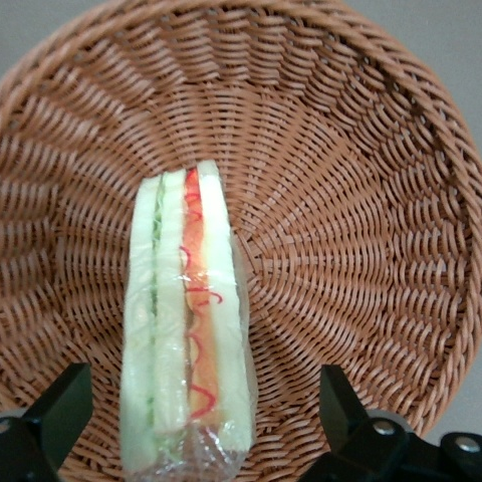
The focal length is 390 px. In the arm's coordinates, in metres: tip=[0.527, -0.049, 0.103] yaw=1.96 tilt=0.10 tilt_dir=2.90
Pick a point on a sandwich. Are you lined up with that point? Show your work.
Sandwich: pixel (184, 321)
Spot straight below the gripper: (208, 370)
Error right in the image ≈ -0.010 m
Error up in the image ≈ 0.023 m
Image right, in the arm's axes = (cos(yaw), sin(yaw)) = (cos(1.96), sin(1.96)) = (-0.379, 0.925)
Image up, in the arm's axes = (-sin(yaw), cos(yaw)) = (-0.925, -0.379)
Move = error right · image right + error up · image up = -0.010 · (-0.379, 0.925) + 0.023 · (-0.925, -0.379) = (-0.017, -0.018) m
Goal = tip + move = (0.527, -0.049) + (-0.017, -0.018) = (0.510, -0.067) m
Distance to move = √((-0.017)² + (-0.018)²) = 0.025 m
Lined up (within 0.02 m)? 0.025 ≥ 0.02, so no
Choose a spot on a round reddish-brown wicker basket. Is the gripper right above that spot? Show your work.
Round reddish-brown wicker basket: pixel (367, 202)
Spot straight below the gripper: (208, 370)
Error right in the image ≈ 0.100 m
Error up in the image ≈ 0.072 m
Image right, in the arm's axes = (cos(yaw), sin(yaw)) = (cos(1.96), sin(1.96)) = (-0.379, 0.925)
Image up, in the arm's axes = (-sin(yaw), cos(yaw)) = (-0.925, -0.379)
Move = error right · image right + error up · image up = 0.100 · (-0.379, 0.925) + 0.072 · (-0.925, -0.379) = (-0.104, 0.065) m
Goal = tip + move = (0.527, -0.049) + (-0.104, 0.065) = (0.423, 0.016) m
Distance to move = √((-0.104)² + 0.065²) = 0.123 m
Lined up (within 0.02 m)? 0.123 ≥ 0.02, so no
